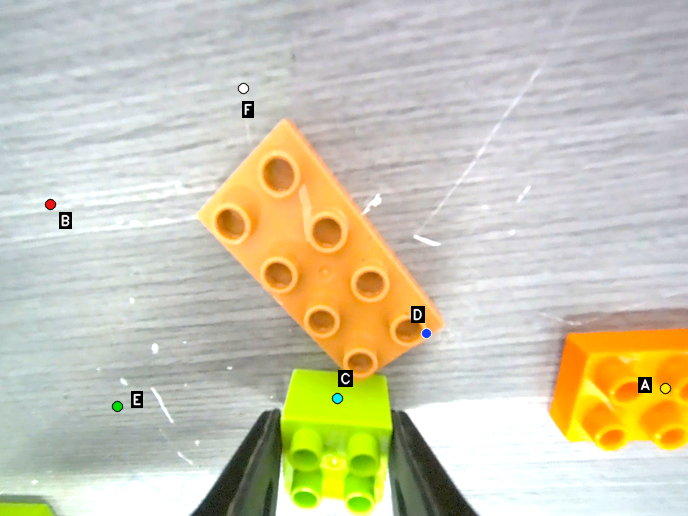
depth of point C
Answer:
Roughly 0.085 m.
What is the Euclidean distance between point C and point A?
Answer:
Roughly 0.090 m.
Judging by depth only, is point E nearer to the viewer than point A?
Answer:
No.
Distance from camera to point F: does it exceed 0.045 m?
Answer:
Yes.
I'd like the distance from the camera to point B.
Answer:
Roughly 0.082 m.
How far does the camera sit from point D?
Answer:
Roughly 0.077 m.
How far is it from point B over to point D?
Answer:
Roughly 0.111 m.
